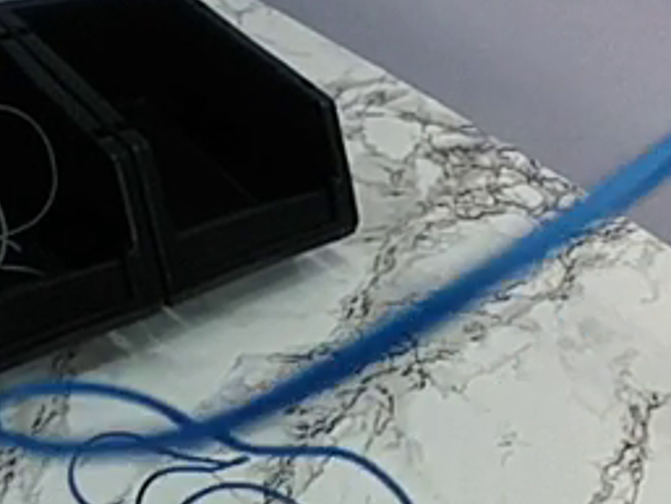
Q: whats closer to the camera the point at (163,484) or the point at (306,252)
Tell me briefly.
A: The point at (163,484) is the nearer one.
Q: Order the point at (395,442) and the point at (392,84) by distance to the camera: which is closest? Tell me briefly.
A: The point at (395,442) sits closer.
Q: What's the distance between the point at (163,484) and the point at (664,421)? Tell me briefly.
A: My estimate is 26.4 centimetres.
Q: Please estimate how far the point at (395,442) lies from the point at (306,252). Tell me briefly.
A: About 12.4 centimetres.
